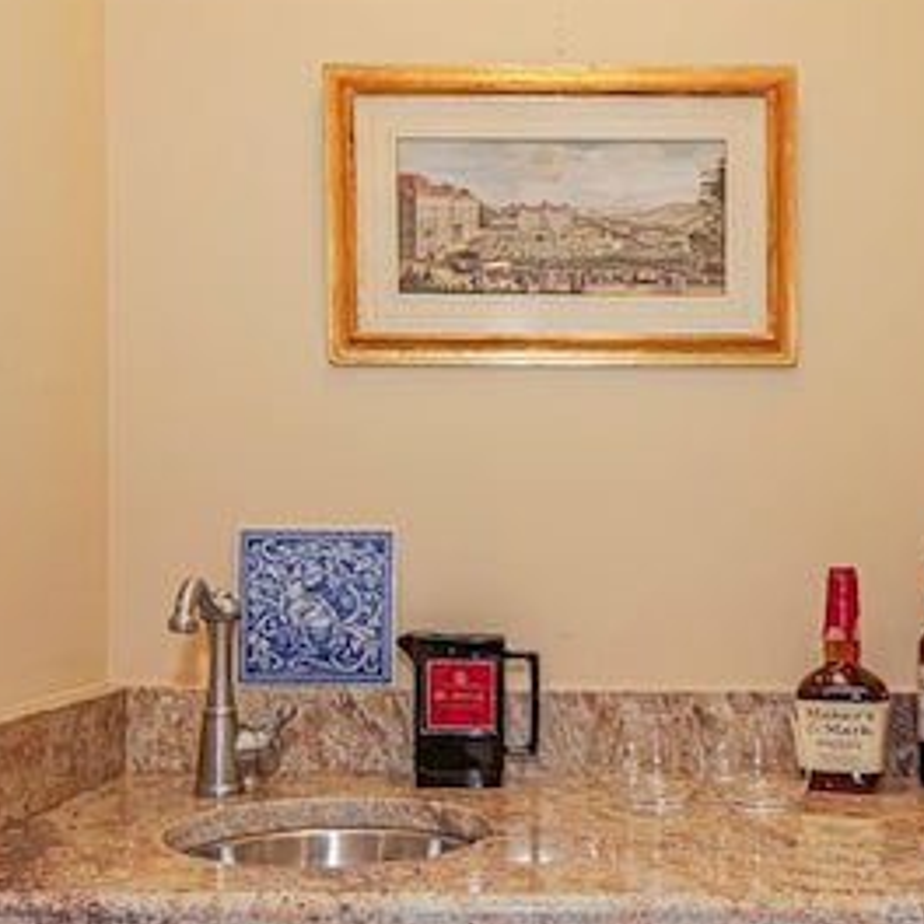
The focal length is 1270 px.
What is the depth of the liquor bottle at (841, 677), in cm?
149.9
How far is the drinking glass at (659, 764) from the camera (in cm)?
165.0
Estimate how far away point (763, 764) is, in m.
1.652
